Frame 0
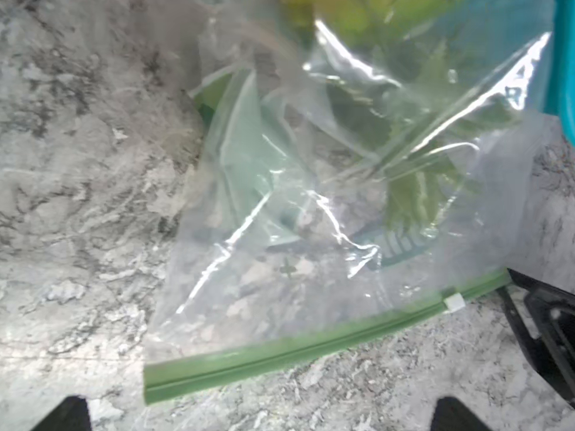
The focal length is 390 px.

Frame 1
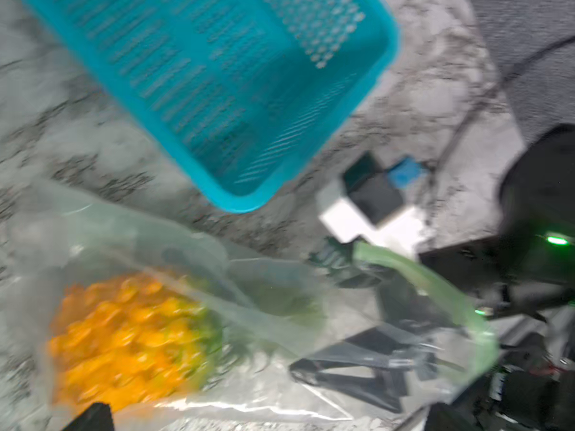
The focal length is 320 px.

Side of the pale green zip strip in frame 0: left.
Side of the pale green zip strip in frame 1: right.
